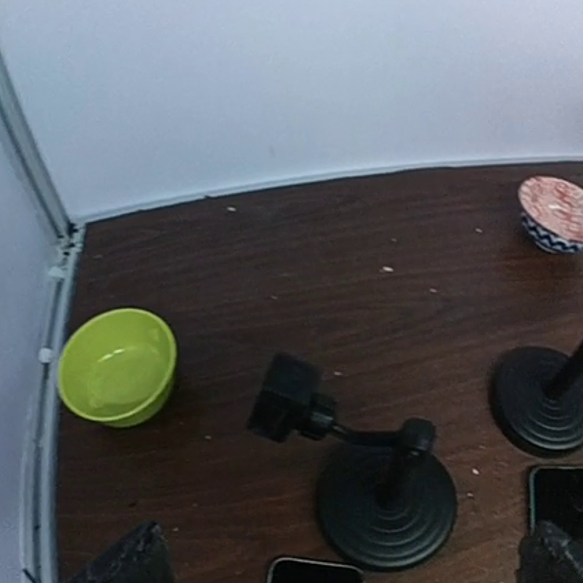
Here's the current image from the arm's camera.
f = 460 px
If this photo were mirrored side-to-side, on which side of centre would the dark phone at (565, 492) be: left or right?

left

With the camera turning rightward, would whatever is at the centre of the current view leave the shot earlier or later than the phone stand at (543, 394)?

earlier

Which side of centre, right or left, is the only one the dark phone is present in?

right

